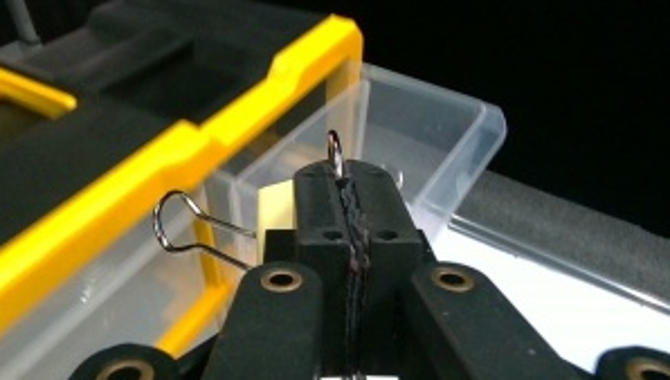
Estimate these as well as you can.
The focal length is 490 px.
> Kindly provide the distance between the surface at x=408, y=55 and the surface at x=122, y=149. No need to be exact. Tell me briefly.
Estimated: 50 inches.
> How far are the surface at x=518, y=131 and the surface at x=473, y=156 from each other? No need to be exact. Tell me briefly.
Best guess: 48 inches.
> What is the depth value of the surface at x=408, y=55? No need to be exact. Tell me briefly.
Approximately 54 inches.
